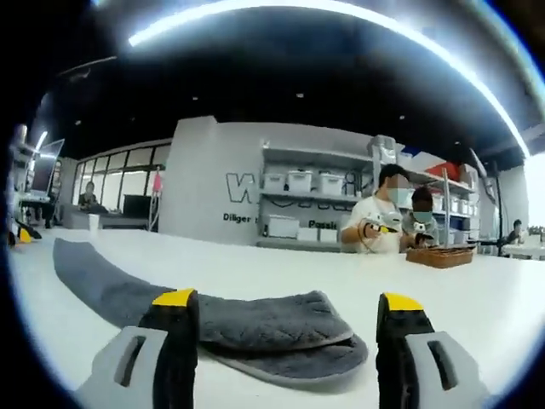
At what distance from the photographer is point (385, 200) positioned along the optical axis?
45.69 inches

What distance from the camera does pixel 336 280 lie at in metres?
0.45

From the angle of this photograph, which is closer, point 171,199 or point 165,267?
point 165,267

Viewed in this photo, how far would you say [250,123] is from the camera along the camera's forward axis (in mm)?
2825

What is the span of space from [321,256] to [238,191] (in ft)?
7.03

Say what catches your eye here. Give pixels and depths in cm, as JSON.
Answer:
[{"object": "fluffy grey towel", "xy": [247, 328], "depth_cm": 14.3}]

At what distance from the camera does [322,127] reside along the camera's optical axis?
9.331 ft

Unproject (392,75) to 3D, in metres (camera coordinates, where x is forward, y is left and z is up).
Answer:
(1.402, -1.328, 1.671)

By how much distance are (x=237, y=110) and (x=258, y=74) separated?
881mm

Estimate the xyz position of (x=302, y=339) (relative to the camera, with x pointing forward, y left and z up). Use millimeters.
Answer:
(140, -19, -120)

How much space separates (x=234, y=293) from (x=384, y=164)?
8.213 feet

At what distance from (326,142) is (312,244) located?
5.683 feet

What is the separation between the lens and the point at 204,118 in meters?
2.71

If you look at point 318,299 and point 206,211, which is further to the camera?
point 206,211

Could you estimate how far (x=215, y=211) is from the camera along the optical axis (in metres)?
2.69

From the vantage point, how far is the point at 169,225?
2.60 metres

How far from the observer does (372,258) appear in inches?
31.84

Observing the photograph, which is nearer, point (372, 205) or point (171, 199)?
point (372, 205)
